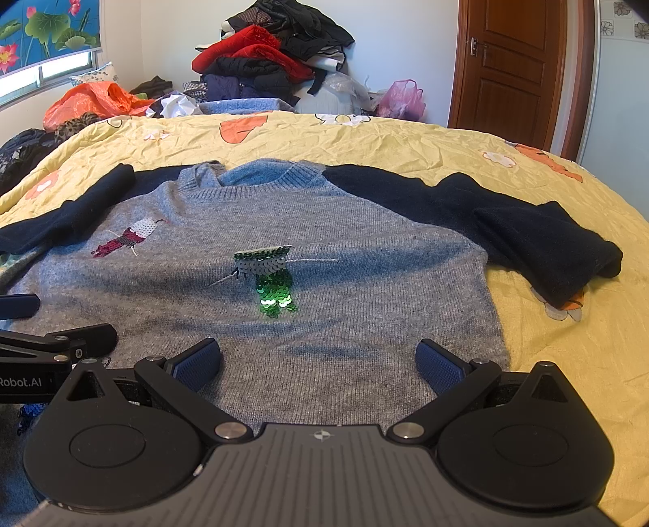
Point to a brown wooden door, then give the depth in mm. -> (515, 65), 1440mm
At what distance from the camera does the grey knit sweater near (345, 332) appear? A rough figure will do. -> Estimated at 155mm.
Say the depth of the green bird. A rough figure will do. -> Looks like 174mm.
